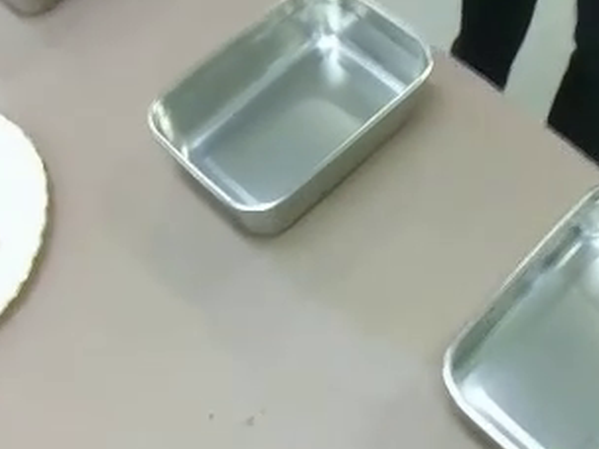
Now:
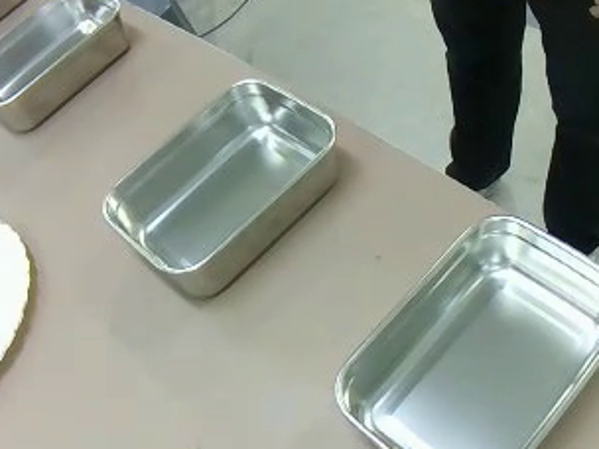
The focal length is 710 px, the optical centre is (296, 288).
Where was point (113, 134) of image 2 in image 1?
[144, 27]
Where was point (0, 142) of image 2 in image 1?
[2, 25]
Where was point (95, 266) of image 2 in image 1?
[127, 185]
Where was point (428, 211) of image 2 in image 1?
[519, 160]
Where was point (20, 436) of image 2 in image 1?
[40, 386]
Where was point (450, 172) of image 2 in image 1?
hidden
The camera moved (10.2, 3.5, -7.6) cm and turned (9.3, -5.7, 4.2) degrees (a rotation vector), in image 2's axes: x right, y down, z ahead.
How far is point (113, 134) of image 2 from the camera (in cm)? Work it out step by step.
Same point in image 1: (144, 27)
Lens distortion: too large to triangulate
Depth by eye ≈ 69.6 cm
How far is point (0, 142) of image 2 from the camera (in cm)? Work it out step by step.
Same point in image 1: (2, 25)
Lens distortion: too large to triangulate
Depth by eye ≈ 73.6 cm
